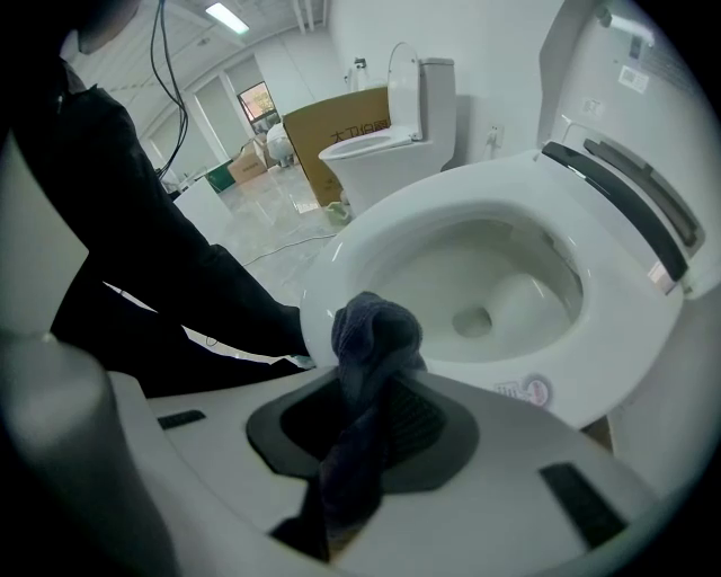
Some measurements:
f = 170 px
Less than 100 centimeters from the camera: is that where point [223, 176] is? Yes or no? No.
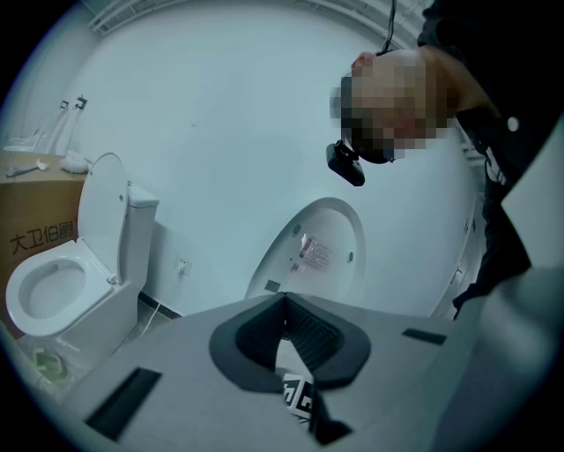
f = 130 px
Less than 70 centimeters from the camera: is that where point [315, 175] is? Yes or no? Yes.
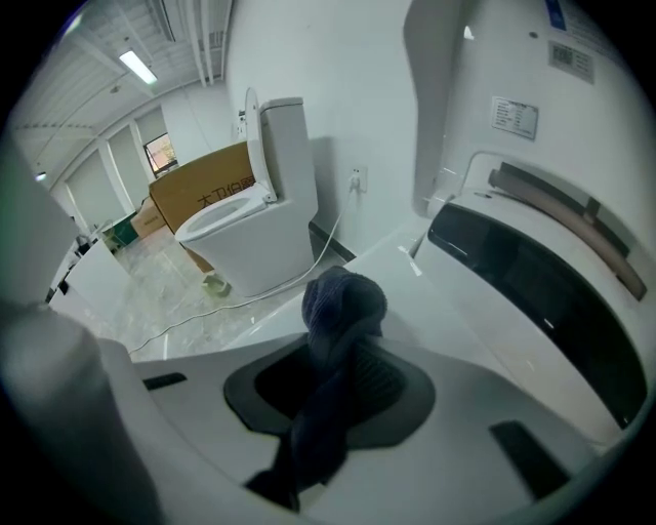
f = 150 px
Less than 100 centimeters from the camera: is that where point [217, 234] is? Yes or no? Yes.
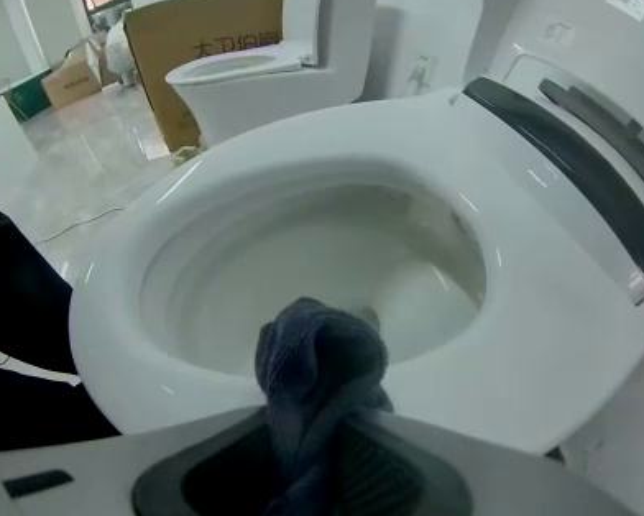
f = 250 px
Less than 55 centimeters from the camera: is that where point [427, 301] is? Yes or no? Yes.
